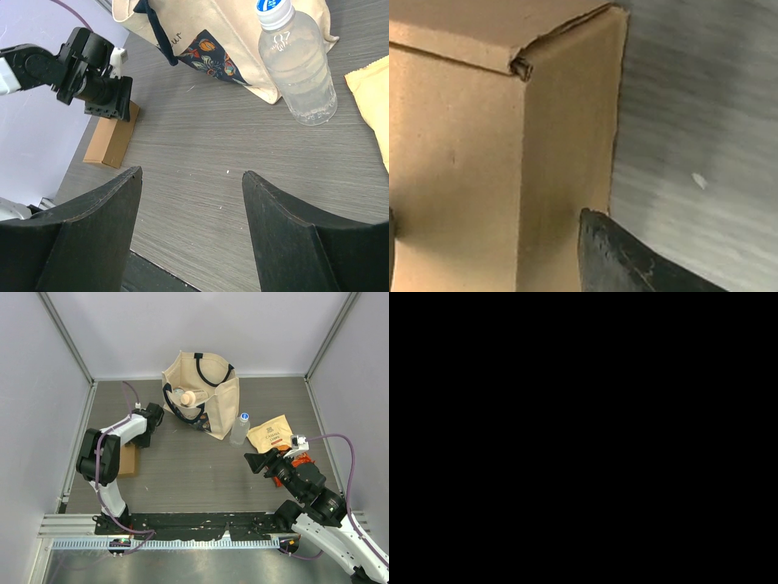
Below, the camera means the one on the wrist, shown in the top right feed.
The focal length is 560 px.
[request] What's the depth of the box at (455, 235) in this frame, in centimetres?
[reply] 13.5 centimetres
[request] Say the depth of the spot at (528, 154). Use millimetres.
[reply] 119 millimetres
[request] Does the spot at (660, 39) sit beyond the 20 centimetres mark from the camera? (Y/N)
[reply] N
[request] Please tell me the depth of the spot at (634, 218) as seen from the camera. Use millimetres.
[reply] 176 millimetres
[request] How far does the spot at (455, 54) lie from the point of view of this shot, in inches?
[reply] 4.5 inches
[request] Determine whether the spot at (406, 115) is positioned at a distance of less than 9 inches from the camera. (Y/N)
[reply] Y
